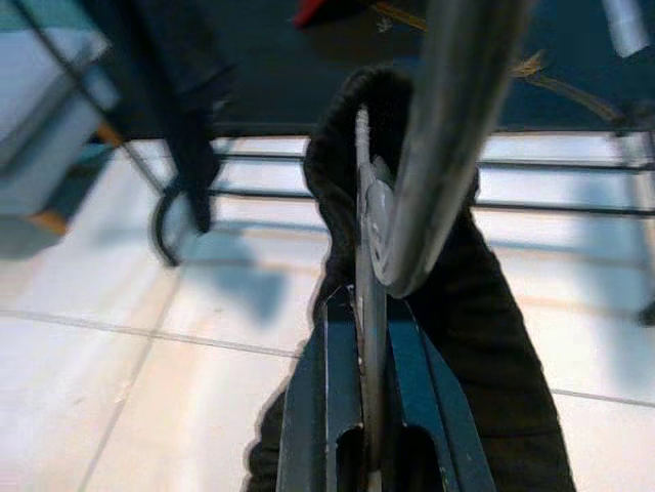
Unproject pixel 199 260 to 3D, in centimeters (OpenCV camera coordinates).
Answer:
(-30.9, 4.7, 101.7)

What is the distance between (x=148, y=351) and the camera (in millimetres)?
903

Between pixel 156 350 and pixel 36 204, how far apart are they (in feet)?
1.65

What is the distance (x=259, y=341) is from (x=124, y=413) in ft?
0.98

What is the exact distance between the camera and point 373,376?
0.249 feet

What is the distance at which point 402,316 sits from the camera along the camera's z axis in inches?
3.21

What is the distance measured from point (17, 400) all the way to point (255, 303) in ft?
1.73

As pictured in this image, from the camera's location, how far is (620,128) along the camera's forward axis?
93.7cm

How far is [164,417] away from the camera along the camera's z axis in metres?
0.82

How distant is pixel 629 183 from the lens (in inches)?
35.50

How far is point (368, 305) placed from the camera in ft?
0.26

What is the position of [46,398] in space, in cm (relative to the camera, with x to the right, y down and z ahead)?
(-58.4, 32.7, 87.2)

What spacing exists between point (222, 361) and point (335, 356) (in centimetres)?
84.9

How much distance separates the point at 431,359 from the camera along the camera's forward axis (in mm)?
76

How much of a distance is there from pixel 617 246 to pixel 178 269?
3.152 ft

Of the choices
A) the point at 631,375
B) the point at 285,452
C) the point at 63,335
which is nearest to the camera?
the point at 285,452

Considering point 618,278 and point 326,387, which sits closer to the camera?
point 326,387

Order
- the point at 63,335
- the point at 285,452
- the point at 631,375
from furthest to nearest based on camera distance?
the point at 63,335 > the point at 631,375 > the point at 285,452

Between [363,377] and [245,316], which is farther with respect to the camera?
[245,316]

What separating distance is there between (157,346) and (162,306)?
0.10m

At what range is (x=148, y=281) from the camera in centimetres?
100.6

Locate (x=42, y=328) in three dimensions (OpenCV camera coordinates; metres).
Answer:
(-0.661, 0.202, 0.971)

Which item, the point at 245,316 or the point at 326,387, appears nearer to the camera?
the point at 326,387
